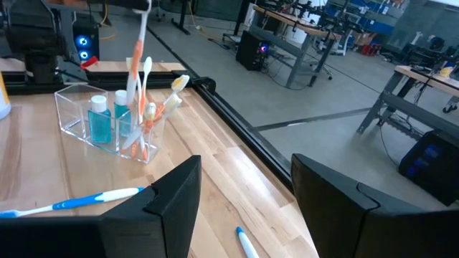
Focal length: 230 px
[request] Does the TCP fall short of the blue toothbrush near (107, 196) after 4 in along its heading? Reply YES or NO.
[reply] YES
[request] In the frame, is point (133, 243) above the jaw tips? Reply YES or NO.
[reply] NO
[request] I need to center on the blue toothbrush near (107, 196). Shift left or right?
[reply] Left
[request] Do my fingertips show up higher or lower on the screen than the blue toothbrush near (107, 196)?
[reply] Higher
